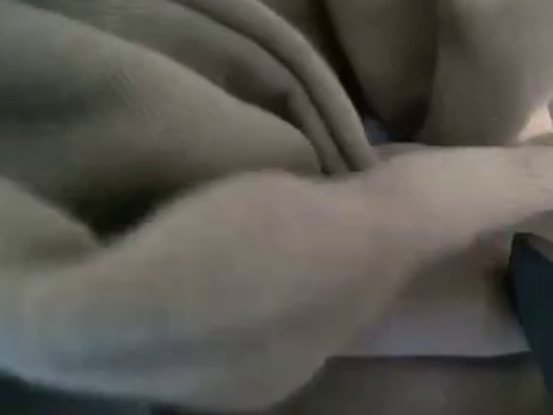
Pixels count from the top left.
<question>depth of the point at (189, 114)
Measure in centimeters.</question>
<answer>8.0 cm.</answer>
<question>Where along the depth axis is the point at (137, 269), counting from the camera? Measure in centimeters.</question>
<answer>6.4 cm.</answer>
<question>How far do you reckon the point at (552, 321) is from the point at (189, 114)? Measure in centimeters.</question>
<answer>7.2 cm.</answer>
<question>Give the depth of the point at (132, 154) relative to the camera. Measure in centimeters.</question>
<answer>7.9 cm.</answer>
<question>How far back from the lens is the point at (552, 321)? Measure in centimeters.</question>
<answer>8.9 cm.</answer>
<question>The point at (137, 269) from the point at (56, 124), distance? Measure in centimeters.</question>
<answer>2.8 cm.</answer>
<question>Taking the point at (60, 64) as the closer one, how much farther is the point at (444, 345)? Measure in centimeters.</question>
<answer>2.5 cm.</answer>
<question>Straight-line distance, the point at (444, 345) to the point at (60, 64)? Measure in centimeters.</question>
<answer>8.2 cm.</answer>
